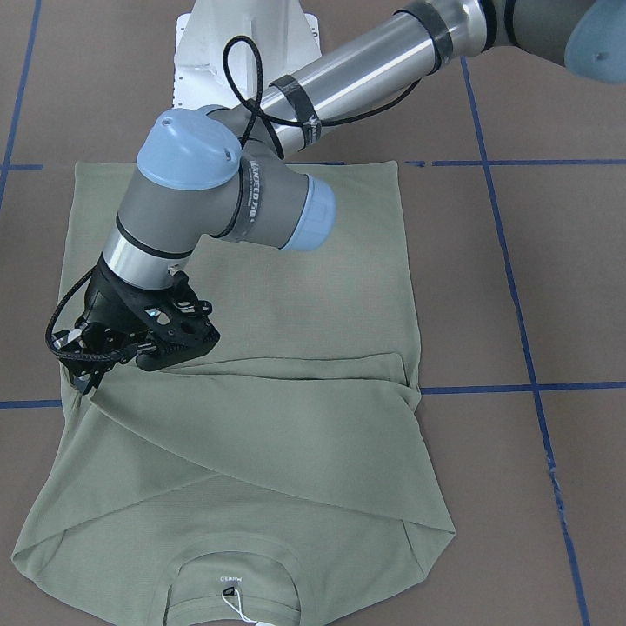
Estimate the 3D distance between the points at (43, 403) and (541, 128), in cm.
93.4
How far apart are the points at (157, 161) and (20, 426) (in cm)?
49.2
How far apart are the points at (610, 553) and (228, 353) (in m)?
0.56
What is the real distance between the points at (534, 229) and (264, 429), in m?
0.54
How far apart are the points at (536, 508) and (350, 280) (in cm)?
40.5
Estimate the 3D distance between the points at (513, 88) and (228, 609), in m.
0.98
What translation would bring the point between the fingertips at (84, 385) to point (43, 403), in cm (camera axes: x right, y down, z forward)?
-10.6, 4.1, 14.2
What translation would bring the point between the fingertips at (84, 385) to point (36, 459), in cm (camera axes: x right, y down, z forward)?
-10.2, 10.9, 11.0
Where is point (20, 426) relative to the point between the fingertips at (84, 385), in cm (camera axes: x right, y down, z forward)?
-13.1, 6.9, 12.9
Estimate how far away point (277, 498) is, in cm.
77.6
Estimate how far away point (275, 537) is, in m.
0.75
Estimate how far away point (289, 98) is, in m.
0.64
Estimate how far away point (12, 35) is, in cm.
108.9
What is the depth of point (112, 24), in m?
1.12
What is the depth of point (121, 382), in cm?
81.0
